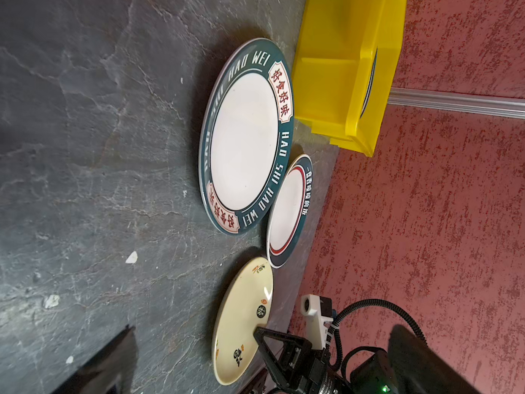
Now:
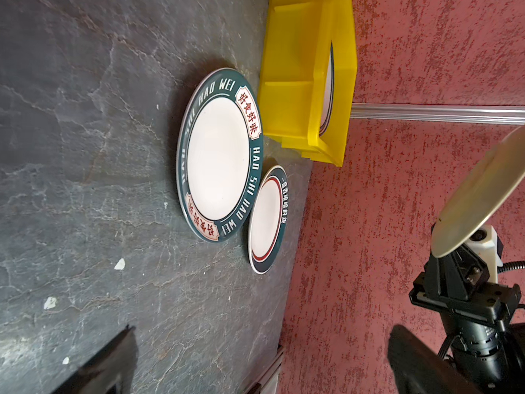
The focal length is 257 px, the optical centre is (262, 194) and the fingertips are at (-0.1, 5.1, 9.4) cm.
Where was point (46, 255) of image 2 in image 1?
[48, 250]
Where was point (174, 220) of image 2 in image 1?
[193, 210]
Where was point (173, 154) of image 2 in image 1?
[197, 137]
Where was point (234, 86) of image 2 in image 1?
[269, 61]
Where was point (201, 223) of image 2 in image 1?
[222, 214]
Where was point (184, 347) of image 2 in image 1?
[195, 339]
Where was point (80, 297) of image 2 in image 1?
[87, 293]
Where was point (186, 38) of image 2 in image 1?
out of view
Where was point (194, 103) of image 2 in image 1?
[224, 78]
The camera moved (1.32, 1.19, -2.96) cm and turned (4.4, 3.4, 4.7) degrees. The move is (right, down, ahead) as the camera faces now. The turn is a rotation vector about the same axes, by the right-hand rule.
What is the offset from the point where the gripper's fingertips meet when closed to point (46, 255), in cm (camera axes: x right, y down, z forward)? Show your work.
In image 1: (48, 250)
Lens distortion: small
Corrected for the turn = (48, 250) rotated by (-4.4, -3.4, -4.7) degrees = (22, 294)
Parallax in y = 294 - 255 = 39 px
Pixels from centre = 294 - 194 = 100 px
Depth = (focal length · move down - pixels from centre · move ahead) / parallax = (257 · 1.19 - 100 · (-2.96)) / 39 = (305.83 - (-296)) / 39 = 601.83 / 39 = 15.4 cm
Right of the camera ≈ -13.0 cm
Down from the camera ≈ 3.4 cm
Offset = (right, down, depth) - fingertips = (-13.0, 3.4, 15.4) - (-0.1, 5.1, 9.4) = (-12.9, -1.7, 6.0) cm
Is that point where the fingertips would close? no
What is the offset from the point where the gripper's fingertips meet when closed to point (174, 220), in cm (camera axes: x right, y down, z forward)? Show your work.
In image 1: (193, 210)
Lens distortion: small
Corrected for the turn = (193, 210) rotated by (-4.4, -3.4, -4.7) degrees = (178, 237)
Parallax in y = 237 - 220 = 17 px
Pixels from centre = 237 - 194 = 43 px
Depth = (focal length · move down - pixels from centre · move ahead) / parallax = (257 · 1.19 - 43 · (-2.96)) / 17 = (305.83 - (-127.28)) / 17 = 433.11 / 17 = 25.5 cm
Right of the camera ≈ -8.8 cm
Down from the camera ≈ 2.4 cm
Offset = (right, down, depth) - fingertips = (-8.8, 2.4, 25.5) - (-0.1, 5.1, 9.4) = (-8.7, -2.7, 16.1) cm
Is that point where the fingertips would close? no
